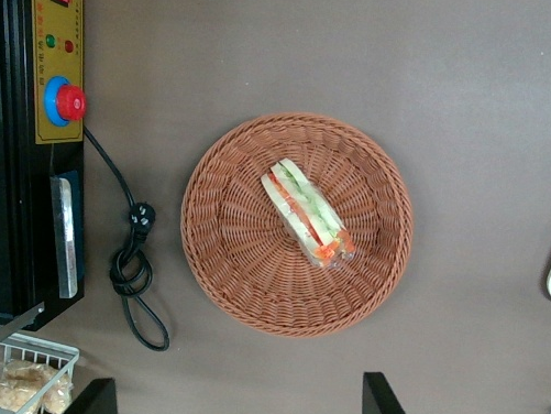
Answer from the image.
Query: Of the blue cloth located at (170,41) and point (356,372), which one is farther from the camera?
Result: No blue cloth in this image
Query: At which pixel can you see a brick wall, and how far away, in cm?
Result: Not in frame
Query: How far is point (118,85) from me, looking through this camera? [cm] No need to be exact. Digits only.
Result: 59
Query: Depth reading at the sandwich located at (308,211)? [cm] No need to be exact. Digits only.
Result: 49
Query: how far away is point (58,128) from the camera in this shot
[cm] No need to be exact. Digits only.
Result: 53
